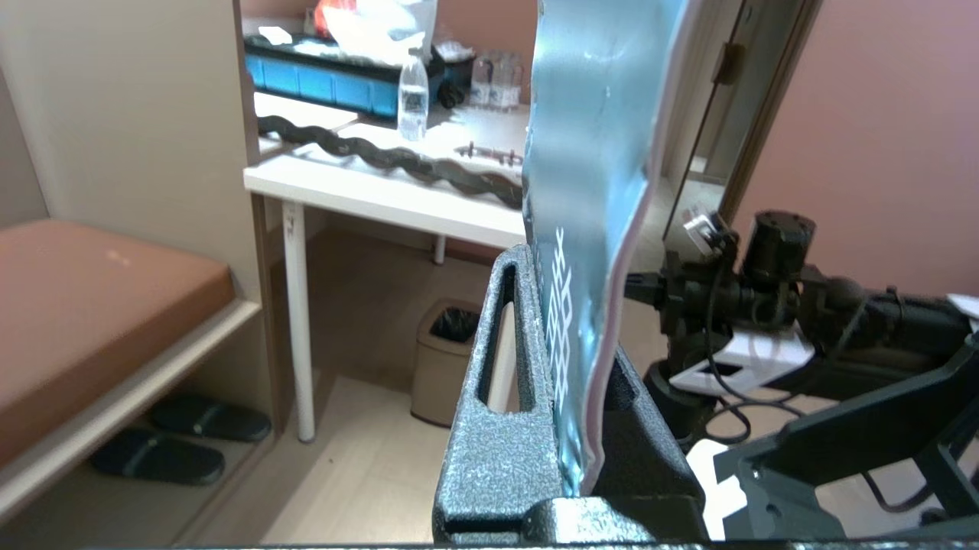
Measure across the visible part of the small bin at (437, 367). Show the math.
Physical size ≈ 34.1 cm
Opposite edges: (424, 420), (454, 300)
Apparent size = √((454 - 424)² + (420 - 300)²) = 124 px
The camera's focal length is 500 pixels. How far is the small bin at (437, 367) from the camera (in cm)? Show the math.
Distance from the camera = focal length × physical size / apparent size = 500 × 34.1 / 124 = 137.5 cm
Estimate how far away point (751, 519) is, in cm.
24.9
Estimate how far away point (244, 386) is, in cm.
116.9
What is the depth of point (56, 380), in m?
0.68
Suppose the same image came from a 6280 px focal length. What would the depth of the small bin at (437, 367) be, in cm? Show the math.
Distance from the camera = focal length × physical size / apparent size = 6280 × 34.1 / 124 = 1727.0 cm
